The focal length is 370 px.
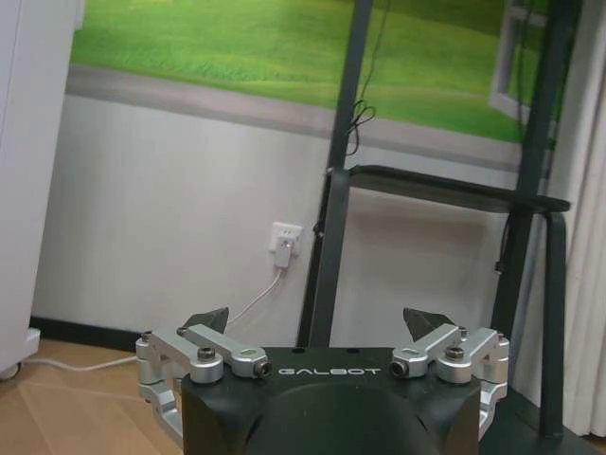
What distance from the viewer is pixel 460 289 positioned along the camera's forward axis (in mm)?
1087

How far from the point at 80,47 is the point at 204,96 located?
0.358 metres

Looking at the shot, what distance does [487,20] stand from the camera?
105.2 cm

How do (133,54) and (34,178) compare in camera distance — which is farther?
(133,54)

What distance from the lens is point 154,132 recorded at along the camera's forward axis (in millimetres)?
1029

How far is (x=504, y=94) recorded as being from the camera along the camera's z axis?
1.065 meters

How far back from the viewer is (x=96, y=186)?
40.50 inches

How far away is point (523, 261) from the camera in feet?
3.190

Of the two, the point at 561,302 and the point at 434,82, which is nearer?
the point at 561,302

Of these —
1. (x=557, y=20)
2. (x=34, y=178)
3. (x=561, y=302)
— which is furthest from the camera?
(x=557, y=20)

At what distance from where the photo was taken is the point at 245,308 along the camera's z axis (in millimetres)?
1060

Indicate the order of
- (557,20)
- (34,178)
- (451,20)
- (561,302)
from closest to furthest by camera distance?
(34,178) → (561,302) → (557,20) → (451,20)

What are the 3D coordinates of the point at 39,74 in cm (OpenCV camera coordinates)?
(-49.1, -29.8, 69.1)

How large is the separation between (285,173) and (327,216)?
12.14 inches

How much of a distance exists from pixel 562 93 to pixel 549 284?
595mm

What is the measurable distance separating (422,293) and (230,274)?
0.558 metres

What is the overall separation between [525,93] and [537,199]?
17.41 inches

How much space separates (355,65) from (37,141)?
2.342 ft

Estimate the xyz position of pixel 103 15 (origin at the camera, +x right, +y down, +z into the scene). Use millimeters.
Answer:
(-538, -594, 1003)

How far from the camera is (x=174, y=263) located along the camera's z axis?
1.050m

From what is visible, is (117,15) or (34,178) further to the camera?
(117,15)

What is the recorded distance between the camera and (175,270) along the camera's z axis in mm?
1051

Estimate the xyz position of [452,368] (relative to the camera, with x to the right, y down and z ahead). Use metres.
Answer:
(0.050, 0.044, 0.122)
